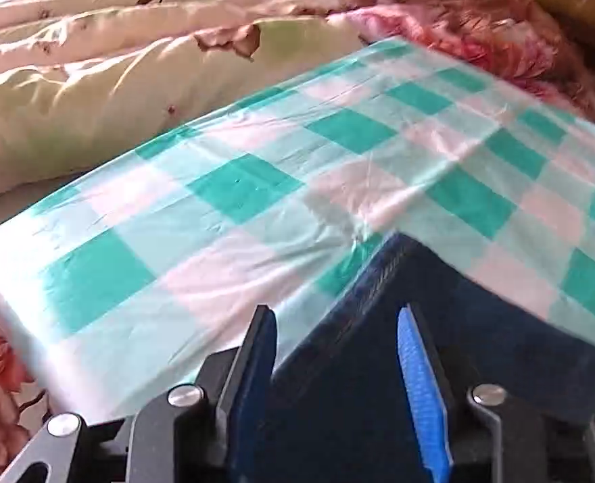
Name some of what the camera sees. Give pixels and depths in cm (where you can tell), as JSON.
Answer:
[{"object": "floral quilt", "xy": [36, 89], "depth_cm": 38.2}, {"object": "pants", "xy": [577, 414]}]

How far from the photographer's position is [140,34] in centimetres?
60.3

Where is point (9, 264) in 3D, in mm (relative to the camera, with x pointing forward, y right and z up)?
(218, -183, -18)

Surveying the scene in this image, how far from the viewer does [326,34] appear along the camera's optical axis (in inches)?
22.15

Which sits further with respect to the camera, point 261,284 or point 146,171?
point 146,171

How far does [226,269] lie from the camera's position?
22.3 centimetres

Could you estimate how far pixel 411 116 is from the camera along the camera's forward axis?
0.370 metres

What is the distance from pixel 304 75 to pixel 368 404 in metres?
0.370

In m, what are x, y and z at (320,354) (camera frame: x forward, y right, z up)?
(0.170, 0.009, -0.048)

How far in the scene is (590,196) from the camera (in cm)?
31.9

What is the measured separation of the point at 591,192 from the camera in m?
0.325

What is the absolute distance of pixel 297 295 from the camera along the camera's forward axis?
0.213 metres

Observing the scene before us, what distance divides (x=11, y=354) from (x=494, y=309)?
37.6 cm

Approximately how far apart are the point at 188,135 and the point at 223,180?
0.251 ft

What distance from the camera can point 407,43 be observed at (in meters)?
0.549

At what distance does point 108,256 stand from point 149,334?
63 millimetres

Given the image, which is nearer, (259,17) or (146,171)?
(146,171)
